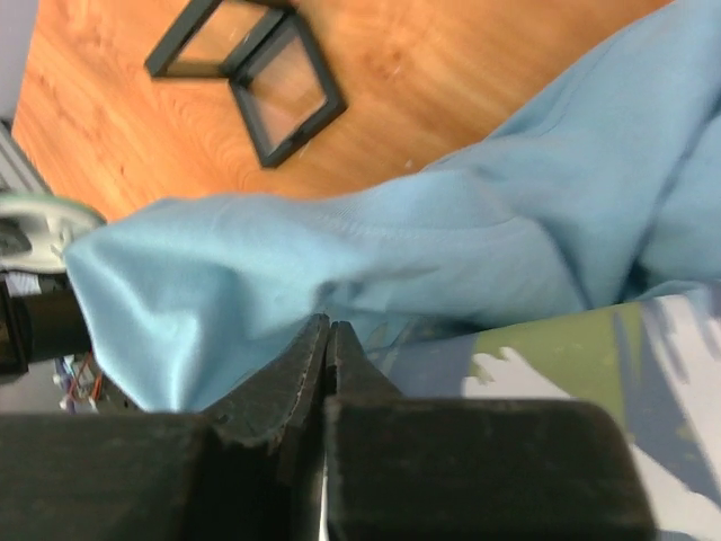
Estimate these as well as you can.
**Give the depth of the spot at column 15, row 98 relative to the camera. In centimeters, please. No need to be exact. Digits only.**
56

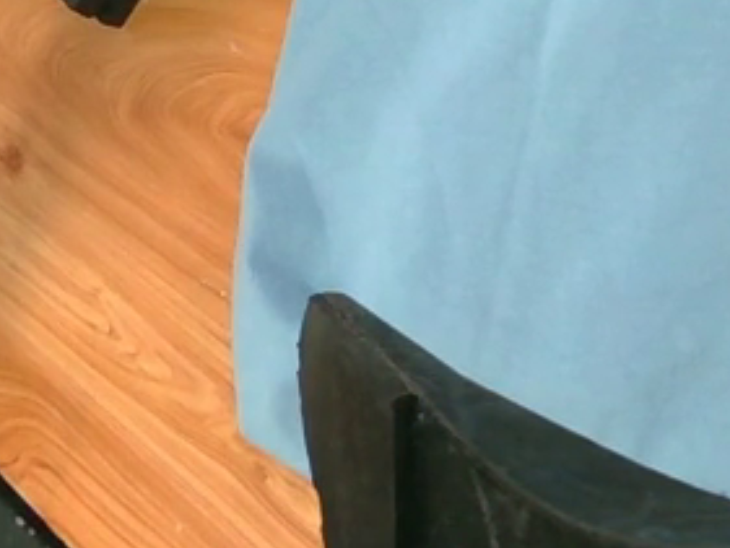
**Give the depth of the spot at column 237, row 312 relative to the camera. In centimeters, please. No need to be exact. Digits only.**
34

